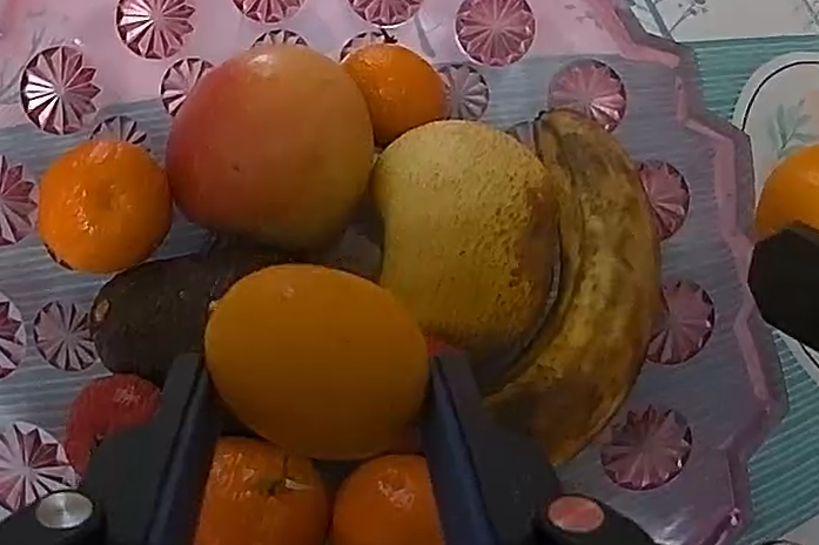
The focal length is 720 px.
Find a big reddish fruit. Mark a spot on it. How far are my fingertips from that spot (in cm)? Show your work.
Where the fingertips would meet: at (306, 383), depth ≈ 13.1 cm
Big reddish fruit: at (273, 152), depth ≈ 20.2 cm
Forward = object depth - fingertip depth = 20.2 - 13.1 = 7.1 cm
Right of the fingertips ≈ -1.0 cm
Down from the fingertips ≈ -4.7 cm
Straight-line distance = √(forward² + right² + down²) = √(7.1² + (-1.0)² + (-4.7)²) = 8.6 cm
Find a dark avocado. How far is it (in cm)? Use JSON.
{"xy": [155, 310], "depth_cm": 19.8}
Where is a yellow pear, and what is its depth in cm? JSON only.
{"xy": [467, 234], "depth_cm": 19.1}
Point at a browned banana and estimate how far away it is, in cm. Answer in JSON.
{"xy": [602, 293], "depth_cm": 19.8}
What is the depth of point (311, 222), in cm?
20.8
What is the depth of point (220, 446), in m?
0.181
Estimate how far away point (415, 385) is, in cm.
11.0
